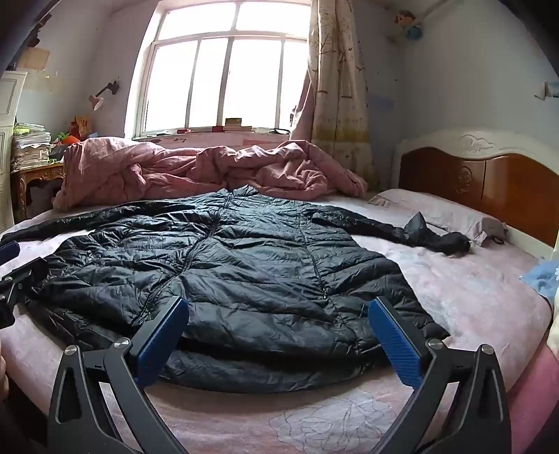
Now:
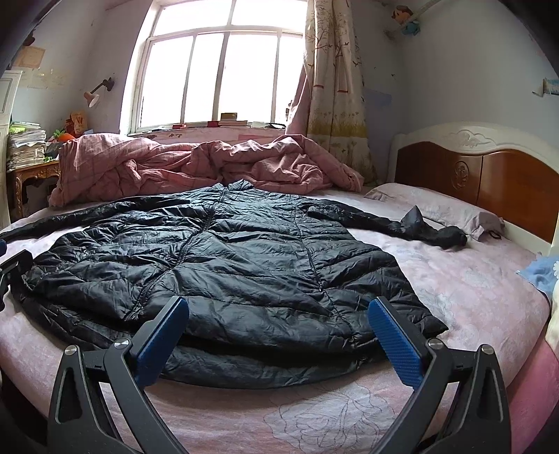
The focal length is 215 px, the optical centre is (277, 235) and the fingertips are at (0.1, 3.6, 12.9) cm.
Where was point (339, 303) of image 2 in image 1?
[343, 310]
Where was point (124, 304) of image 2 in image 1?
[131, 309]
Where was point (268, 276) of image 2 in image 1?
[273, 283]
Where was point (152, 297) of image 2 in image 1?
[159, 303]
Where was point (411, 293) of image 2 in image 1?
[414, 300]
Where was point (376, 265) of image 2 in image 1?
[379, 272]
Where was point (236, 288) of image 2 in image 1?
[242, 295]
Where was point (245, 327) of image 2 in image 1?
[251, 333]
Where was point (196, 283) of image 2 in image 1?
[202, 289]
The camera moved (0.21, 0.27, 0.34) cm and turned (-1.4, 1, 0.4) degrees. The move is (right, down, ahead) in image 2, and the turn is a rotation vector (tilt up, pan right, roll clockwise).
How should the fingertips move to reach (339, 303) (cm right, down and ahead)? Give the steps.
Match in image 1: (343, 310)
Lens distortion: small
With the camera's turn undone = (343, 310) rotated by (1.4, -1, -0.4) degrees = (339, 303)
Shift in x = 339 - 339 = 0 px, too small to triangulate
Depth by eye ≈ 19.4 cm
Right of the camera ≈ 6.0 cm
Down from the camera ≈ 6.6 cm
From the fingertips = (right, down, depth) - fingertips = (6.0, 6.6, 19.4) - (0.1, 3.6, 12.9) = (5.9, 3.0, 6.5) cm
Between the fingers? no
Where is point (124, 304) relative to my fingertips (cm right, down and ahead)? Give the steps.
Match in image 1: (131, 309)
Lens distortion: too large to triangulate
Depth by eye ≈ 14.1 cm
Right of the camera ≈ -13.0 cm
Down from the camera ≈ 5.8 cm
From the fingertips = (right, down, depth) - fingertips = (-13.0, 5.8, 14.1) - (0.1, 3.6, 12.9) = (-13.1, 2.2, 1.2) cm
Between the fingers? no
